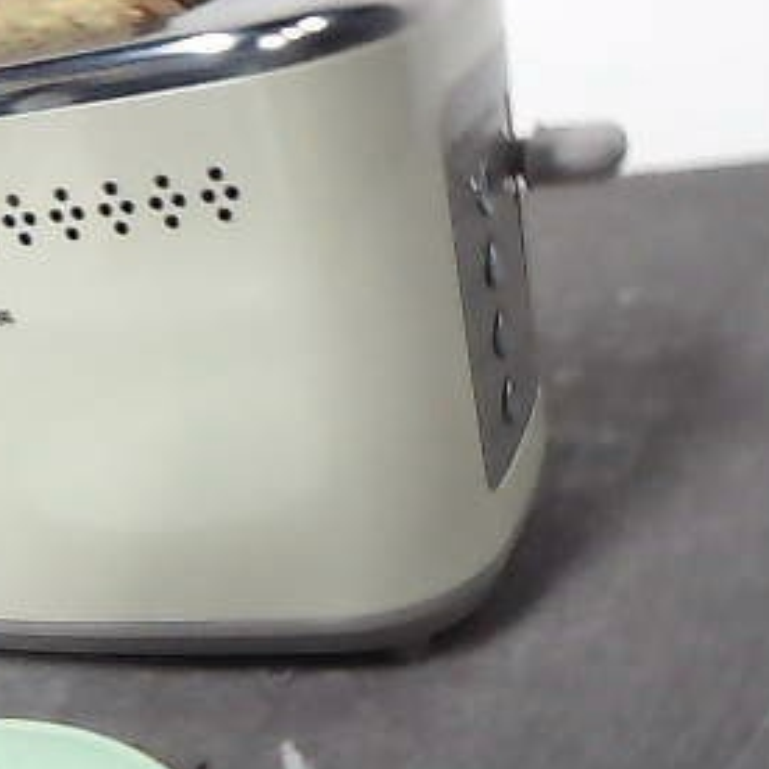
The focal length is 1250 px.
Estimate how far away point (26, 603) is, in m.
0.386
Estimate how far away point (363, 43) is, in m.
0.283
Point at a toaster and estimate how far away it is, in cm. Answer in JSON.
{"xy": [110, 346], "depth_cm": 32.4}
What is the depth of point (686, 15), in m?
0.670
